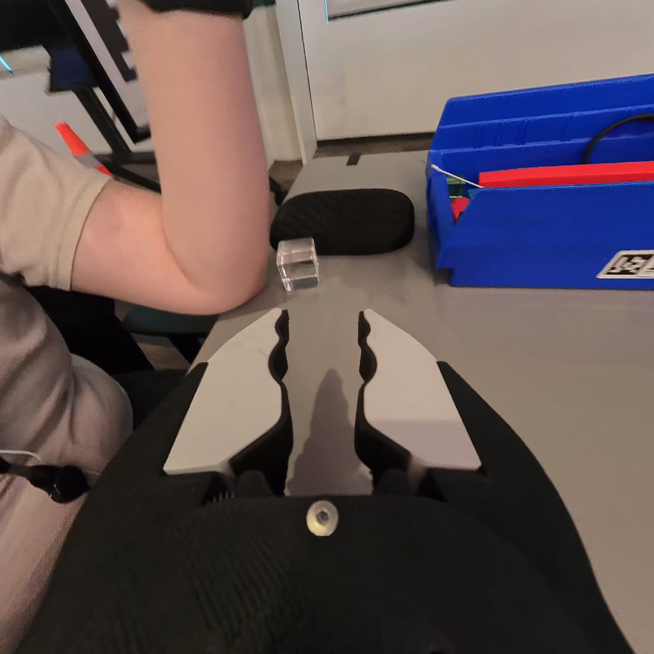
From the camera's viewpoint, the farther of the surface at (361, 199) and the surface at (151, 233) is the surface at (361, 199).
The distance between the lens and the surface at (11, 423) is 233 millimeters.
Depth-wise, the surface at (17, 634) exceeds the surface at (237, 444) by 146 millimeters.
